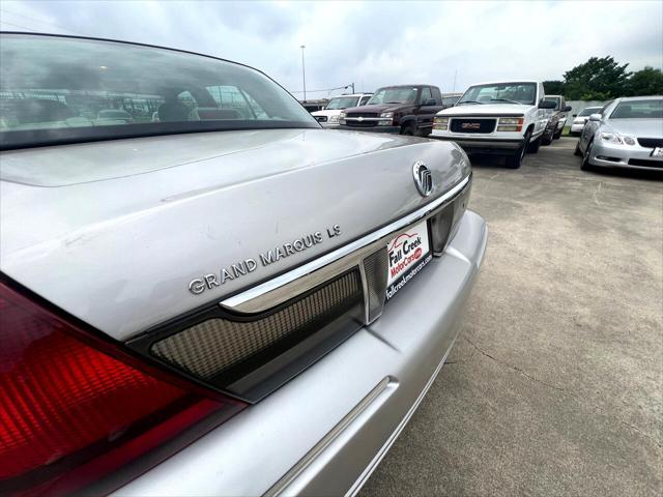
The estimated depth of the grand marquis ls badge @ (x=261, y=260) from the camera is 66 centimeters.
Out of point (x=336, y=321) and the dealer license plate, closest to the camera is point (x=336, y=321).
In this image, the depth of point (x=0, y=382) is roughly 51 centimeters.
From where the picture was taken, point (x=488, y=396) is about 152 centimeters away.
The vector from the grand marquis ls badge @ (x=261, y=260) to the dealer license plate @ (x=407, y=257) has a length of 53 centimeters.
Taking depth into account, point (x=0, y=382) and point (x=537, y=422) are 149 centimeters apart.
